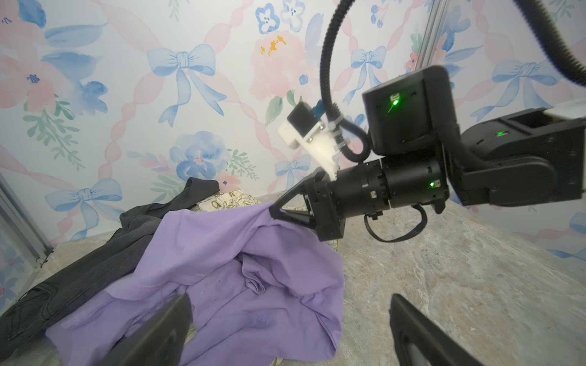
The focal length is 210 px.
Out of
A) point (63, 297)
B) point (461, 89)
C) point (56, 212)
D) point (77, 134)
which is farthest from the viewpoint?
point (461, 89)

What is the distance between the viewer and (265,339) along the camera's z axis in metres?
0.288

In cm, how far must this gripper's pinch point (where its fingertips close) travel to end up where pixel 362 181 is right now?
15.6

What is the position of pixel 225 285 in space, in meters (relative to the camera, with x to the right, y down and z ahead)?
(-0.094, 0.136, 0.305)

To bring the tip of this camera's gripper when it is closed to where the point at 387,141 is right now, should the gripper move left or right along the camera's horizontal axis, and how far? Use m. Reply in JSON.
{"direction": "right", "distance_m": 0.091}

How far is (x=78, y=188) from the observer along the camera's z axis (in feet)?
1.605

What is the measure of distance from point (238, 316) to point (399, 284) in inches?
13.05

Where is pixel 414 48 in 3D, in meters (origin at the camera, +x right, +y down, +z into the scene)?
(0.451, -0.465, 0.732)

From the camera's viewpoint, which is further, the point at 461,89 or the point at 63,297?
the point at 461,89

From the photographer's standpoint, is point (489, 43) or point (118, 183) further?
point (489, 43)

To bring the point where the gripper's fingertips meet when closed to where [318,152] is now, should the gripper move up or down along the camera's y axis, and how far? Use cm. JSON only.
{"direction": "up", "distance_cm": 8.8}

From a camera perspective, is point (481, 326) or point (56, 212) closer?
point (481, 326)

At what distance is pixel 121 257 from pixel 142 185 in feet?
0.951

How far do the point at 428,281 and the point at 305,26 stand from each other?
657 millimetres

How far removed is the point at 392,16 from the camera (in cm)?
64.9

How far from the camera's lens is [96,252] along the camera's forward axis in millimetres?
329

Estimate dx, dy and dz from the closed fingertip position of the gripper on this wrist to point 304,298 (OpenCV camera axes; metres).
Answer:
(0.027, 0.130, 0.260)

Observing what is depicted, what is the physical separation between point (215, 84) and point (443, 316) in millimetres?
678

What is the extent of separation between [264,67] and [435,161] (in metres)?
0.506

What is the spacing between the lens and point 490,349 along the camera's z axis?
33.0cm

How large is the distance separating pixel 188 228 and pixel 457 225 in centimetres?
69.2

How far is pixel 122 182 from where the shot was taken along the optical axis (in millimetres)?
522

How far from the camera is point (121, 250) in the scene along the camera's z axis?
33.1cm

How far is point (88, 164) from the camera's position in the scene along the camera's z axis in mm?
478

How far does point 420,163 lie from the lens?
0.189 meters

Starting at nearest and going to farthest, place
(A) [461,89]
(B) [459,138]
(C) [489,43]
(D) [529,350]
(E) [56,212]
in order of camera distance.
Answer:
(B) [459,138] < (D) [529,350] < (E) [56,212] < (C) [489,43] < (A) [461,89]

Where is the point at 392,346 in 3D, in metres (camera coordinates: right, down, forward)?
(0.170, 0.242, 0.333)
